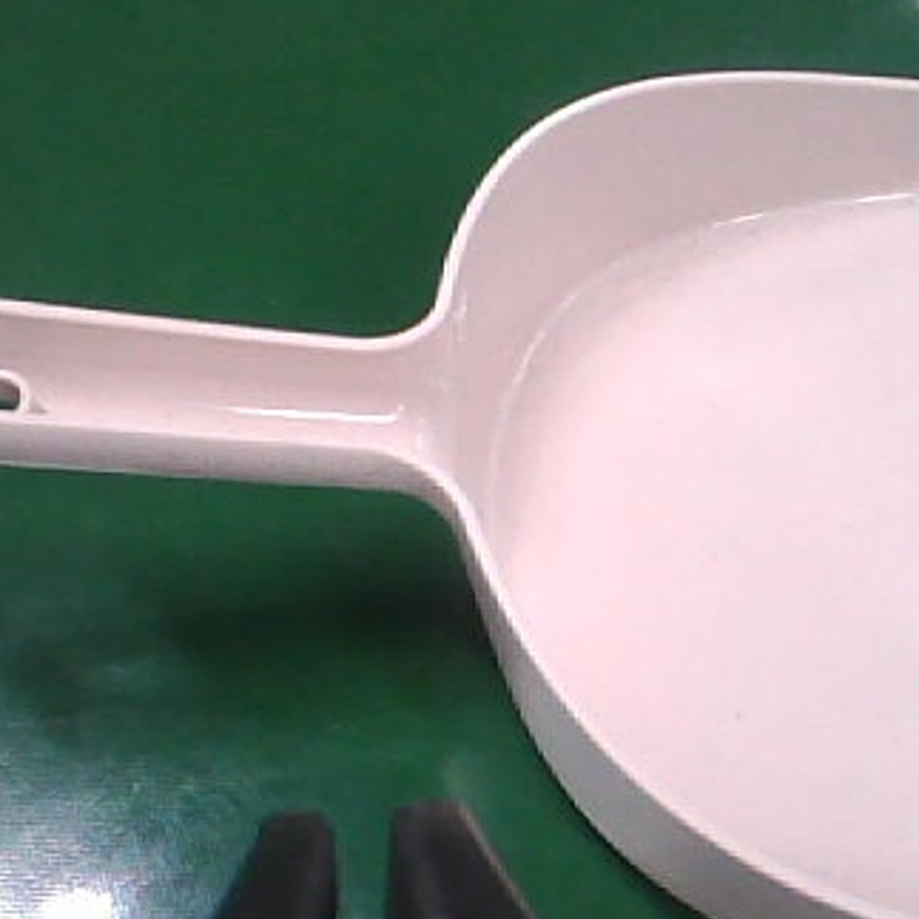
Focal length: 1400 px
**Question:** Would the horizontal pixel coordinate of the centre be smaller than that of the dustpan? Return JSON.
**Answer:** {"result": "yes"}

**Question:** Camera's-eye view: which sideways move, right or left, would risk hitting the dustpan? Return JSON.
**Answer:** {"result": "right"}

